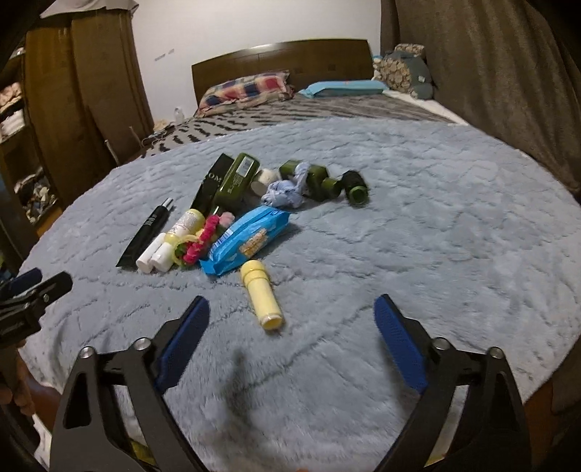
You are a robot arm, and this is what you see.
<question>is the bluish crumpled cloth at pixel <287, 191> closer to the camera than the yellow bottle or farther? select one please
A) farther
B) closer</question>
<answer>A)</answer>
<question>Assuming the bluish crumpled cloth at pixel <287, 191> stays put, should the yellow bottle be carried down or up in the picture to reach it?
A) up
B) down</question>
<answer>A)</answer>
<question>In camera terms, the target is the yellow bottle at pixel <263, 300>: what left/right, up/down and forward/back move should the blue wrapper pack at pixel <247, 241> make to get there?
A) right 2 cm; up 4 cm; back 5 cm
B) right 2 cm; down 4 cm; back 5 cm</question>
<answer>B)</answer>
